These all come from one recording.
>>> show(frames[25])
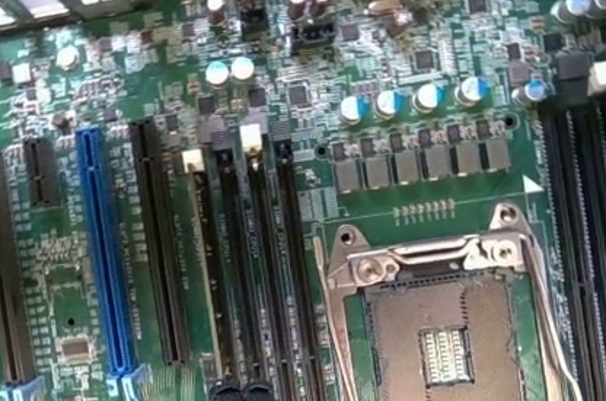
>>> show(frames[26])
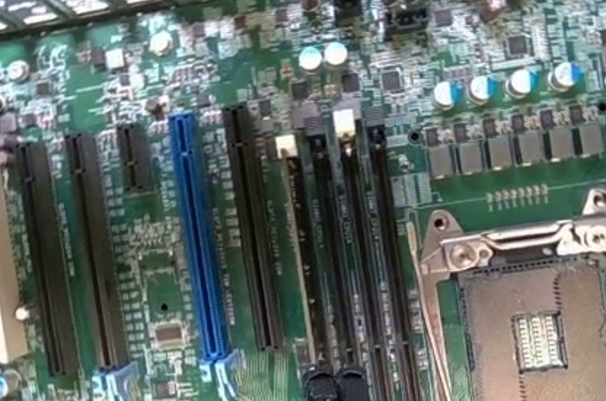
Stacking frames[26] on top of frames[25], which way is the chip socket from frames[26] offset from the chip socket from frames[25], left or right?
right
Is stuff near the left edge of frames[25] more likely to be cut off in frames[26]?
no
